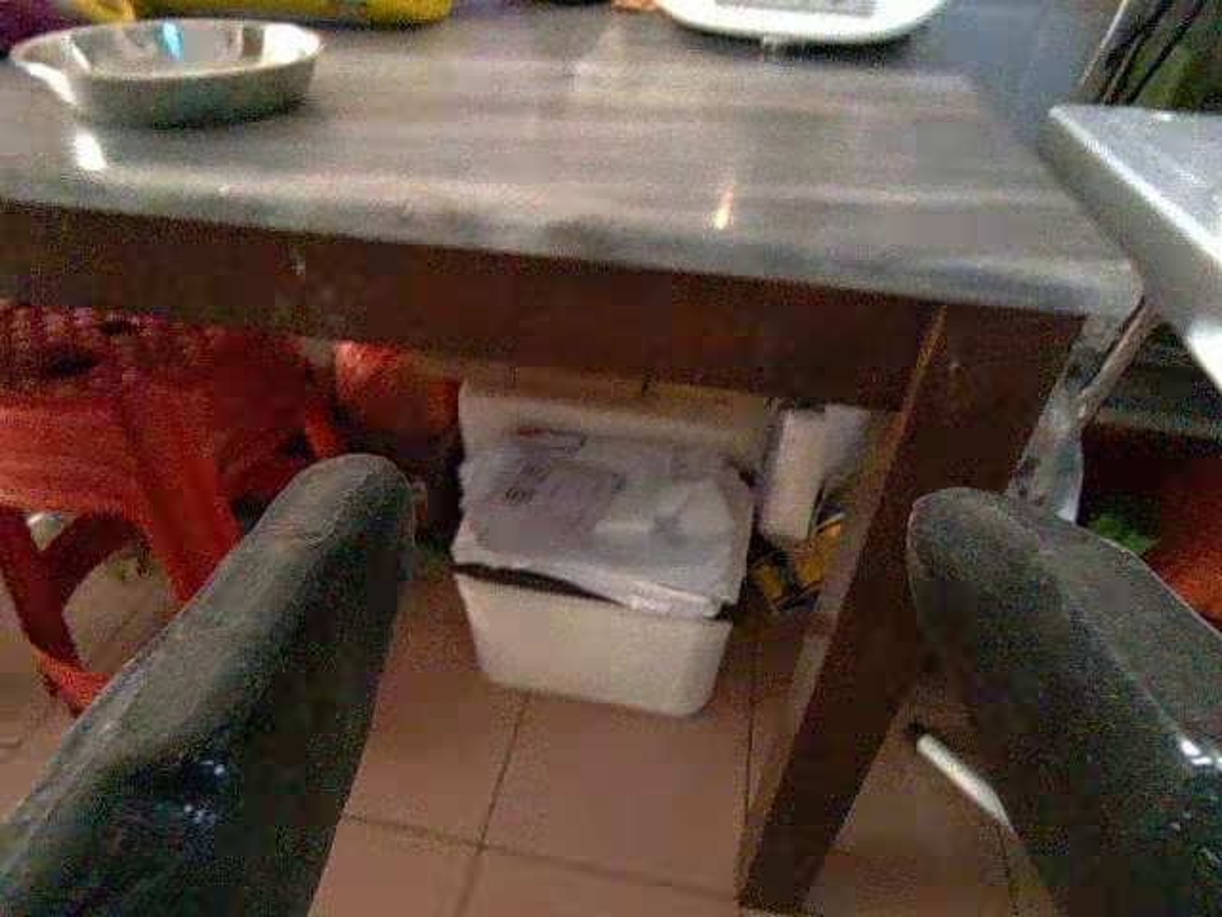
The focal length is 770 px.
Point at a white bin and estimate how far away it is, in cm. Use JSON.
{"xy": [541, 640], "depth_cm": 92.3}
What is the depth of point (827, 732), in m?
0.57
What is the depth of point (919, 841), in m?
0.86
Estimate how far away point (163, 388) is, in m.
0.67
